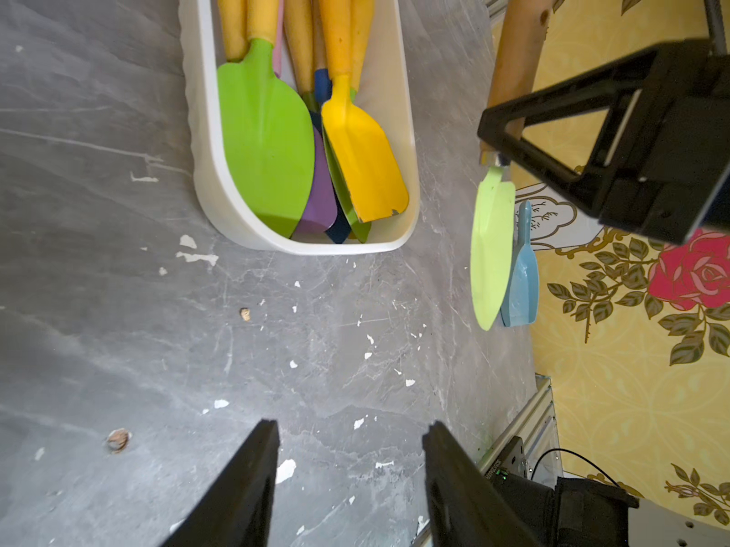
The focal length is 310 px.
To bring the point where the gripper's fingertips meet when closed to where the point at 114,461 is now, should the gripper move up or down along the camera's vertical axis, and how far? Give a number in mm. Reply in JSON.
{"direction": "down", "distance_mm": 39}

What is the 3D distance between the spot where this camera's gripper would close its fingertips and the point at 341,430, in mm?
172

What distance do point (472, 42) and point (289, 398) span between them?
61.4 centimetres

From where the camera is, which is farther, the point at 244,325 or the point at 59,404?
the point at 244,325

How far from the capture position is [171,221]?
6.71 inches

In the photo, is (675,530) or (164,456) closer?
(164,456)

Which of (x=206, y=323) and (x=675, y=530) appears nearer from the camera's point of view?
(x=206, y=323)

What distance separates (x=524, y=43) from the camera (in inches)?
7.00

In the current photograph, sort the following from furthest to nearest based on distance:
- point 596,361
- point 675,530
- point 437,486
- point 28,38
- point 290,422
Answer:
1. point 596,361
2. point 675,530
3. point 290,422
4. point 28,38
5. point 437,486

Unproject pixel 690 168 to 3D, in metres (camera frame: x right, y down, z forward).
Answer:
(0.120, -0.036, 0.121)

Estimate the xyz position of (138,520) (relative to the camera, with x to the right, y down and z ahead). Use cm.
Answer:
(-11.6, 11.8, 15.0)

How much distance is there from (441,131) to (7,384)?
1.505 ft

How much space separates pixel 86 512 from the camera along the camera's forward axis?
0.446ft

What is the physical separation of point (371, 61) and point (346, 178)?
12.4 cm

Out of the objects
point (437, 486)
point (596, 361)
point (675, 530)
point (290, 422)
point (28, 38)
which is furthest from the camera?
point (596, 361)

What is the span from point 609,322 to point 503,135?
1.897 feet

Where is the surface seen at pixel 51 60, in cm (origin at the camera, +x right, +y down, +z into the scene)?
(-15.4, -9.8, 13.6)

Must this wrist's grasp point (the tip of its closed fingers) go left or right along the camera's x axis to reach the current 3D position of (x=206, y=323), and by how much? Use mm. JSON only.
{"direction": "left", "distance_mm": 90}

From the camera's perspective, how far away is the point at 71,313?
0.14 metres

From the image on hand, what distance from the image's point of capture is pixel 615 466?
0.62 meters

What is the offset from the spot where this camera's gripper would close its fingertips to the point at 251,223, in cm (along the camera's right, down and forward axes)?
(-4.7, -7.1, 4.4)

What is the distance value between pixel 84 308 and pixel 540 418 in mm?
692

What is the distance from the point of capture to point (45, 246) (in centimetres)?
13.1

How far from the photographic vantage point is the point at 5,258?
0.12m

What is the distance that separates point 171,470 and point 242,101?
0.658ft

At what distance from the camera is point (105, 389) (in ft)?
0.47

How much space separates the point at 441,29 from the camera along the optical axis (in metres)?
0.46
